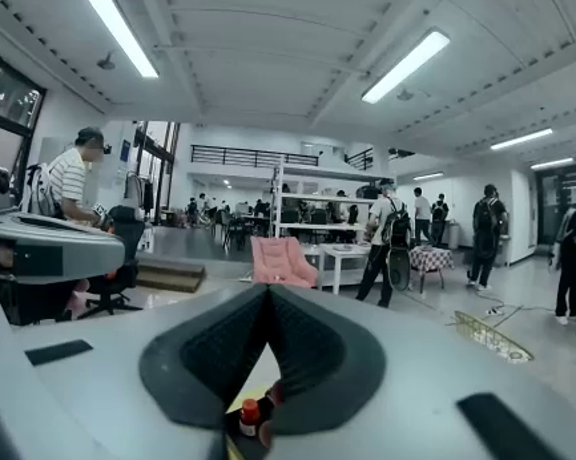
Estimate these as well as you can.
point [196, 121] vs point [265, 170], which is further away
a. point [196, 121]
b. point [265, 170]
b
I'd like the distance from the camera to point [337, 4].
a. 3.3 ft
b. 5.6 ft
a
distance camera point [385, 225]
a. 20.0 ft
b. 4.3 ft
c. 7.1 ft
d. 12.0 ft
c
